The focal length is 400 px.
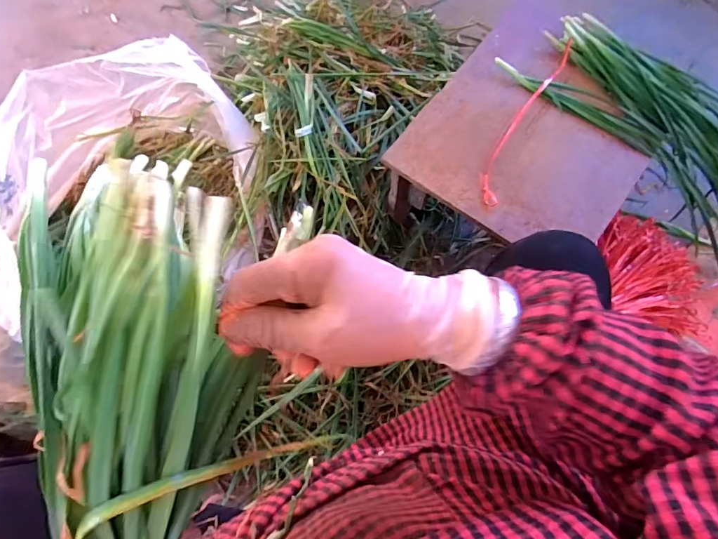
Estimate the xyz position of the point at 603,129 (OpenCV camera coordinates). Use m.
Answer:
(0.389, -0.222, 0.610)

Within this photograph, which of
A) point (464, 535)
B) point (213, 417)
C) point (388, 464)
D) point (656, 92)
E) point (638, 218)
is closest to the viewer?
point (464, 535)

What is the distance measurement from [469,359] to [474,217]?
0.382 m

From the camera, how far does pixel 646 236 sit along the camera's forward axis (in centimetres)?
83.5

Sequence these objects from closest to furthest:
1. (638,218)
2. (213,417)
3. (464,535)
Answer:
(464,535) < (213,417) < (638,218)

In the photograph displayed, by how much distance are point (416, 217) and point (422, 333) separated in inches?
26.76

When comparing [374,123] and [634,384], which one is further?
[374,123]

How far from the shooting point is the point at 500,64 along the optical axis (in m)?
0.635

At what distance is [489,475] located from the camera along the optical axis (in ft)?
1.131

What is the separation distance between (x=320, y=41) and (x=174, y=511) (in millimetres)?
839

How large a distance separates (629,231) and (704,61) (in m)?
0.755

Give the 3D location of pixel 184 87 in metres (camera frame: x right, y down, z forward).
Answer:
(-0.334, -0.352, 0.816)

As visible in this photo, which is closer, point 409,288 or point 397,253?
point 409,288

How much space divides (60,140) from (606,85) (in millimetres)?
976

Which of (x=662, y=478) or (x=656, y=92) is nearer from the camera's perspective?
(x=662, y=478)

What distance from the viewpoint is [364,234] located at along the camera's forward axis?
0.779 meters

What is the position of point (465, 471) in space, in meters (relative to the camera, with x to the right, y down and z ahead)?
(0.094, 0.177, 0.347)

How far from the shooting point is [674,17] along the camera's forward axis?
1132 millimetres

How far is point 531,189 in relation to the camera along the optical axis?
58.9 cm

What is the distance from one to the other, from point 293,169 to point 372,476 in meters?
0.536

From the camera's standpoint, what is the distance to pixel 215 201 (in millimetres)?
226

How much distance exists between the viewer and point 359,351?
0.698 feet

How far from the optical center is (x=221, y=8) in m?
1.154
